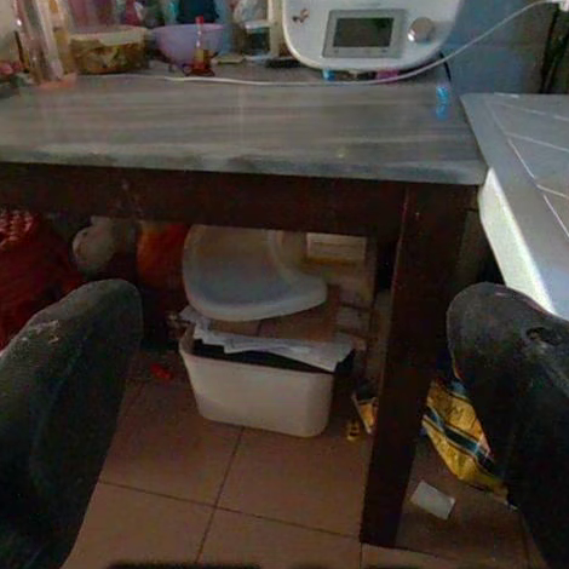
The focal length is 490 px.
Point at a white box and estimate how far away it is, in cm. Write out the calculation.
Pixel: (243, 395)
Edges: (187, 370), (328, 415)
Apparent span = √((328 - 187)² + (415 - 370)²) = 148 px
Actual span ≈ 29.4 cm
Distance from the camera = focal length × actual span / apparent span = 490 × 29.4 / 148 = 97.3 cm
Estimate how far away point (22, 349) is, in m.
0.068
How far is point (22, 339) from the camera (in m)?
0.070
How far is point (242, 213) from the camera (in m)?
0.532
